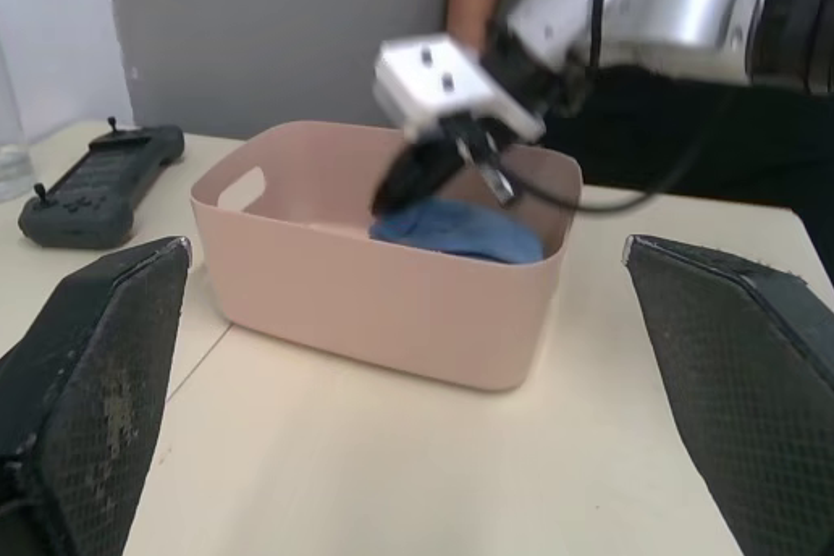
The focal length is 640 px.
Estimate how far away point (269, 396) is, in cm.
37.1
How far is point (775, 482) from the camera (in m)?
0.07
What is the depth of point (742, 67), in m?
0.30
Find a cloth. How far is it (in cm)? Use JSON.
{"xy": [440, 227], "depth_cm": 41.0}
